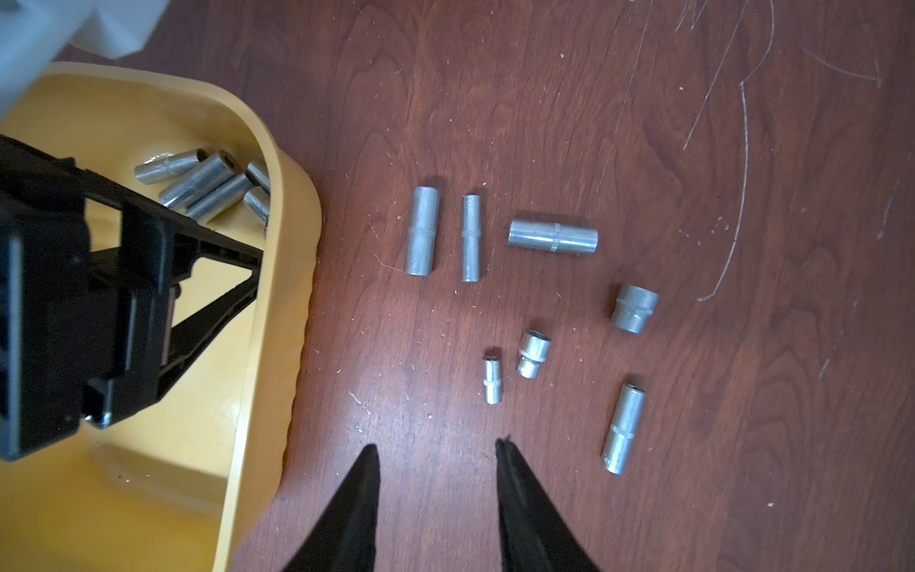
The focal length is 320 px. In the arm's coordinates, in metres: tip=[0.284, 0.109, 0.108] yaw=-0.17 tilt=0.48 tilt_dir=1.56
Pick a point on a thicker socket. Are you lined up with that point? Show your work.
Thicker socket: at (424, 209)
Going straight down, the gripper lands at: (461, 373)
Gap right in the picture ≈ -0.020 m
Gap up in the picture ≈ 0.089 m
Picture right, in the arm's axes = (cos(yaw), sin(yaw)) = (cos(-0.17), sin(-0.17)) = (0.986, -0.169)
Picture up, in the arm's axes = (-sin(yaw), cos(yaw)) = (0.169, 0.986)
Move = gap right × picture right + gap up × picture up = -0.020 × (0.986, -0.169) + 0.089 × (0.169, 0.986) = (-0.005, 0.091) m
New position = tip + move = (0.284, 0.109) + (-0.005, 0.091) = (0.279, 0.200) m
Length of the move = √((-0.005)² + 0.091²) = 0.091 m
Lined up (within 0.02 m)? 0.091 ≥ 0.02, so no
